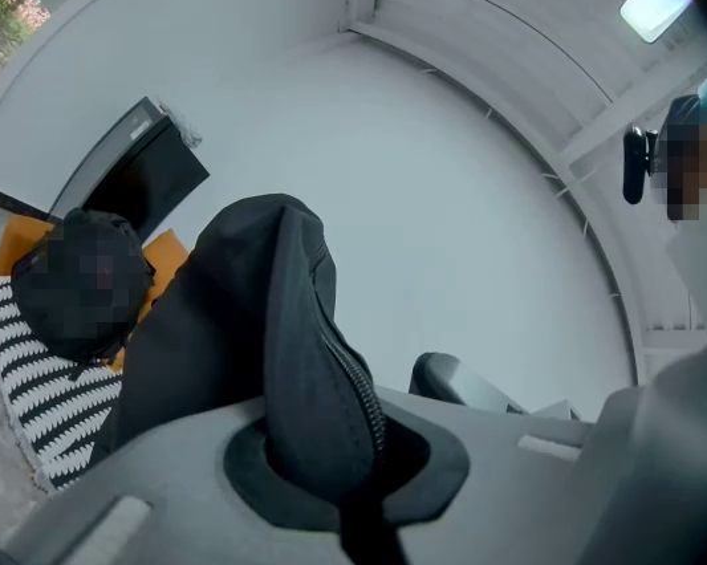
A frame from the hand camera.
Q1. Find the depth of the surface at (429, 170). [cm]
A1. 106.3

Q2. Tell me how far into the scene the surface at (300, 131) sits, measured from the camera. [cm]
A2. 100.1

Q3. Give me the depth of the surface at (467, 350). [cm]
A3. 92.8

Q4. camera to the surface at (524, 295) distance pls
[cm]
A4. 102.4

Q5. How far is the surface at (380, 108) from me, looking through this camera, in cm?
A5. 110.4

